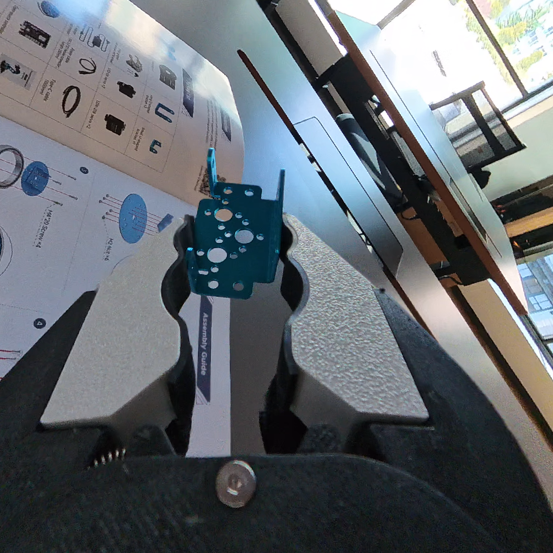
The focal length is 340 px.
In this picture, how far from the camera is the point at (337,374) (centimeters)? About 7.4 centimeters.
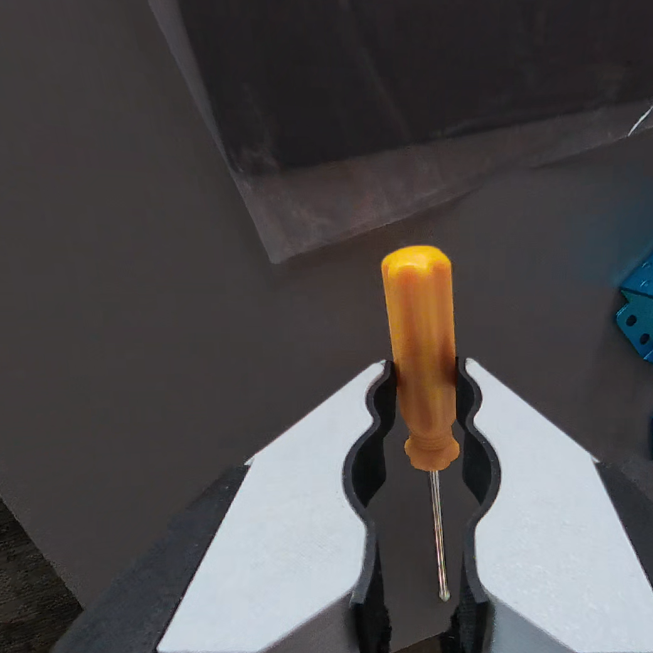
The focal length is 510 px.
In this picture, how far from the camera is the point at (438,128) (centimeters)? About 14.7 centimeters.
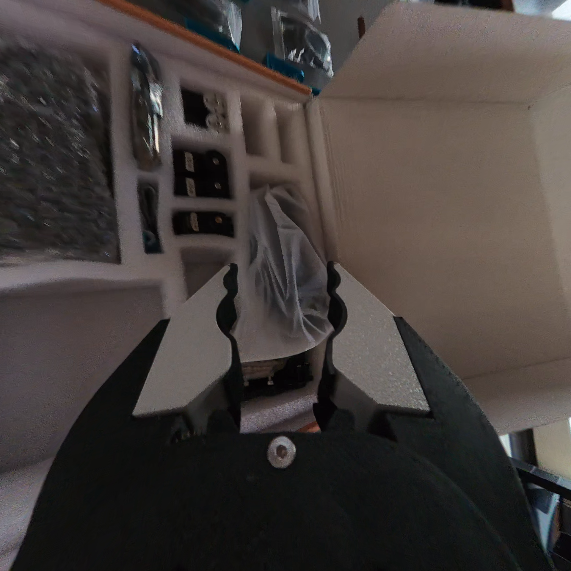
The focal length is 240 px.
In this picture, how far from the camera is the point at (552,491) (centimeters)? About 104.5 centimeters.
